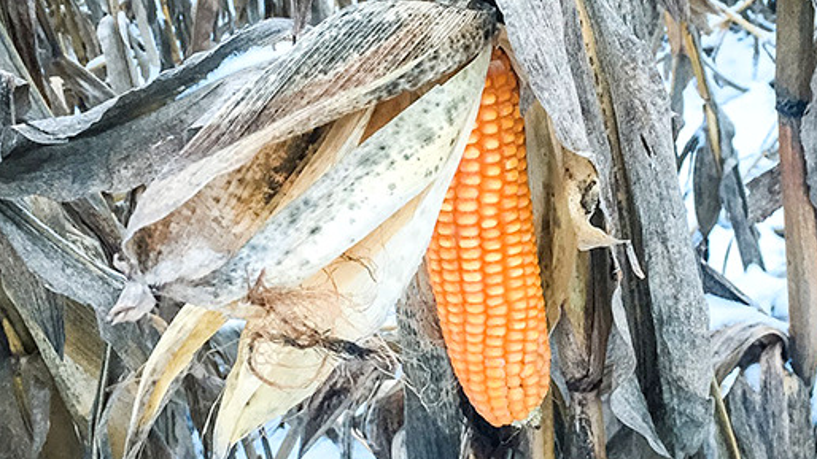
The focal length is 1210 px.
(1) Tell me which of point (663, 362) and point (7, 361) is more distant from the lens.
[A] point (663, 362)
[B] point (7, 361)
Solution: B
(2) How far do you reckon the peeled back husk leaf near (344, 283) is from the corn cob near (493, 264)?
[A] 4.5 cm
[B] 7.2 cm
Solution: B
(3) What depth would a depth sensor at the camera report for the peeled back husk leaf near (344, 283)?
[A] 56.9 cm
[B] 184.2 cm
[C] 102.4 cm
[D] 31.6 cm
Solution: A
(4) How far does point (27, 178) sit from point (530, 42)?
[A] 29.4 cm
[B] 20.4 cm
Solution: A
